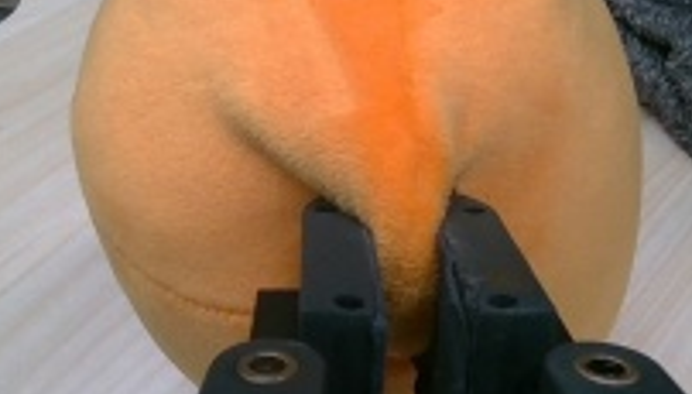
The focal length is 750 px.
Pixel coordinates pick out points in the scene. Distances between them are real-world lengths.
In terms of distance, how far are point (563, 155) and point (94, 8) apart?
26.8 centimetres

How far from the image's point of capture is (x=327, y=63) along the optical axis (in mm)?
96

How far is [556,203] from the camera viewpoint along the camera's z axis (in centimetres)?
11.8

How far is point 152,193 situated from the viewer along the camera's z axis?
0.103 meters

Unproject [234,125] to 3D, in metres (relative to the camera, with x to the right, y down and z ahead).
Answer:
(-0.015, -0.009, 0.097)

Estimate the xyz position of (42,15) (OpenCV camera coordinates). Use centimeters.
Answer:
(-13.4, -8.0, 32.5)

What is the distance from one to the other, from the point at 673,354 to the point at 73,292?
0.586 feet

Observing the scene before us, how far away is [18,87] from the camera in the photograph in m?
0.292

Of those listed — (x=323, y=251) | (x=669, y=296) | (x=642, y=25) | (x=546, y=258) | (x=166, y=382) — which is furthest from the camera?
(x=642, y=25)

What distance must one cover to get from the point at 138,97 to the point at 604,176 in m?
0.076

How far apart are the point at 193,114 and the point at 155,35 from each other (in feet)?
0.040

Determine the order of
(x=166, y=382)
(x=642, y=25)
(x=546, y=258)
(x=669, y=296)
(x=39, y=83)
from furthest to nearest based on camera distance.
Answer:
1. (x=39, y=83)
2. (x=642, y=25)
3. (x=669, y=296)
4. (x=166, y=382)
5. (x=546, y=258)

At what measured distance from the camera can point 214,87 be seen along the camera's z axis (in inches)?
3.86

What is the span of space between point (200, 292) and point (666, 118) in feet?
0.708

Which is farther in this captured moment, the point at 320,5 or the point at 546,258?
the point at 546,258

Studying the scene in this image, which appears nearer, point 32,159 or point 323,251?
point 323,251

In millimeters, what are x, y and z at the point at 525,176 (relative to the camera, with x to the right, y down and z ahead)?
(27, -3, 112)

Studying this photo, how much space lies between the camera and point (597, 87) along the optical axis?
0.398 feet

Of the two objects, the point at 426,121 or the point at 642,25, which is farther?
the point at 642,25

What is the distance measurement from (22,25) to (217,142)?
0.262 meters

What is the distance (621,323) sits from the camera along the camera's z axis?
22.0 centimetres

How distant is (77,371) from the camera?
0.684 ft

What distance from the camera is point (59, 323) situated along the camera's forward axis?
21.9 centimetres
